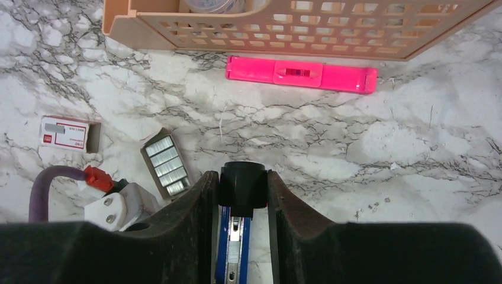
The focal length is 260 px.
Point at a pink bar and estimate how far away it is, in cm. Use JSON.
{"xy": [292, 73], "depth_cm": 27.0}
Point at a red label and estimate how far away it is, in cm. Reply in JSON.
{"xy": [47, 137], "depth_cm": 31.2}
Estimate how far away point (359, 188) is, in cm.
27.8
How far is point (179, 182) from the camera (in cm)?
30.1
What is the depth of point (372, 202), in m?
0.28
